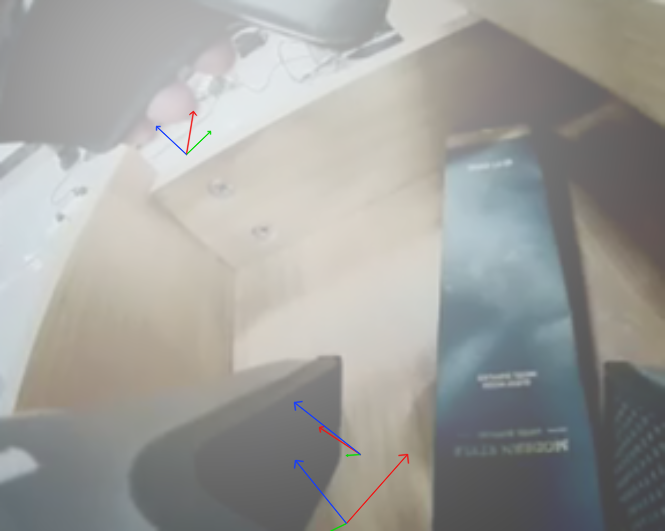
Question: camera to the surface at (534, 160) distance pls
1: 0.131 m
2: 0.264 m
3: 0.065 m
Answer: 1

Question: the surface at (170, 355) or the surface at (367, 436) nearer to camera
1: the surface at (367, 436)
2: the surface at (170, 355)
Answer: 1

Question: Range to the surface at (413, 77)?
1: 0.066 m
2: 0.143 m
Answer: 2

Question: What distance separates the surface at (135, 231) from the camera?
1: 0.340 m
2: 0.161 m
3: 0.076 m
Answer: 2

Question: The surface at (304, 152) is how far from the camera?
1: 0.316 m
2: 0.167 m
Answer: 2

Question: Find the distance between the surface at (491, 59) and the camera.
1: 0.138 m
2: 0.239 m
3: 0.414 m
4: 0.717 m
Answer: 1

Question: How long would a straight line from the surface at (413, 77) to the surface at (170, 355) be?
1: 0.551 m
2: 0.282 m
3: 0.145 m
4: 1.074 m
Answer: 3

